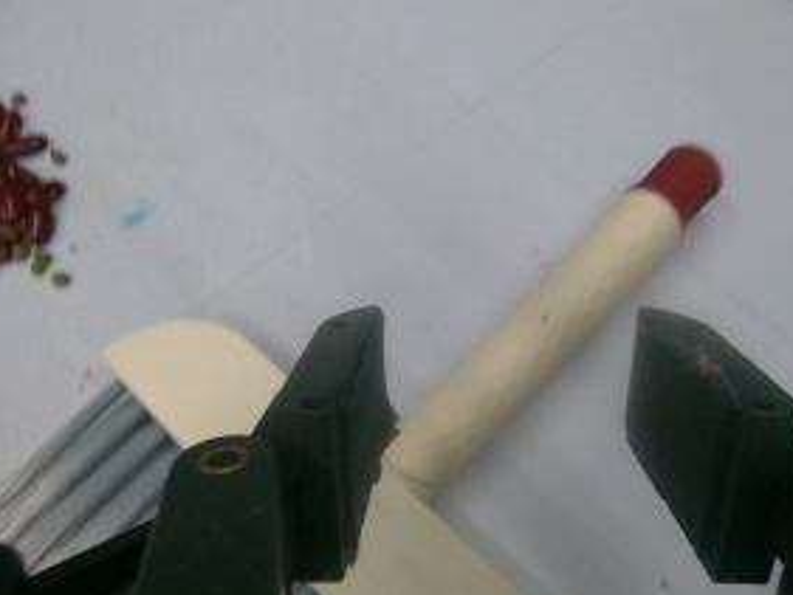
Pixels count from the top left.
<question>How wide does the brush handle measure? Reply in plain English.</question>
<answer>It's about 21 millimeters across.</answer>
